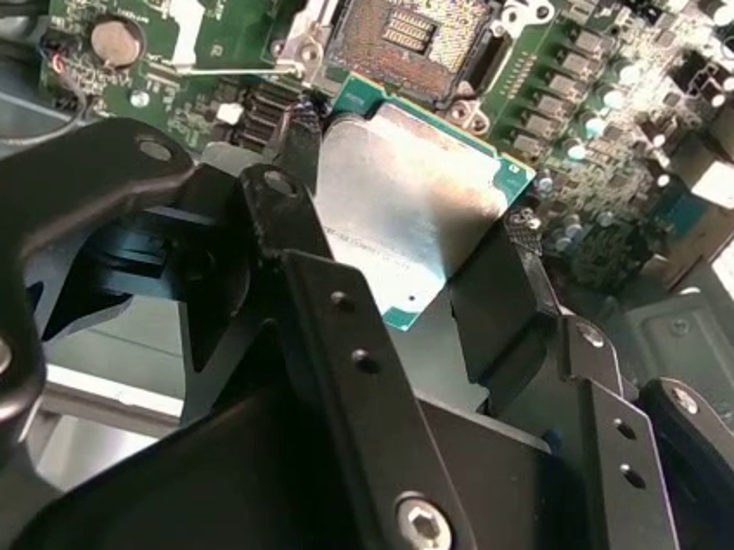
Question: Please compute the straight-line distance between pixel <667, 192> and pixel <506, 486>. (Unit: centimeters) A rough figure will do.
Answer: 28 centimeters

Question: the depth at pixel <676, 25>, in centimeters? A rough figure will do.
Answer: 28 centimeters

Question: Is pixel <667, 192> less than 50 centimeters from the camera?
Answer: yes

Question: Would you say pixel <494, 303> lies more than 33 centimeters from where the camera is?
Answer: no

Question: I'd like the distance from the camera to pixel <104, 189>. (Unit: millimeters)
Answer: 91 millimeters

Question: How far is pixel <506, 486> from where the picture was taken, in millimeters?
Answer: 86 millimeters

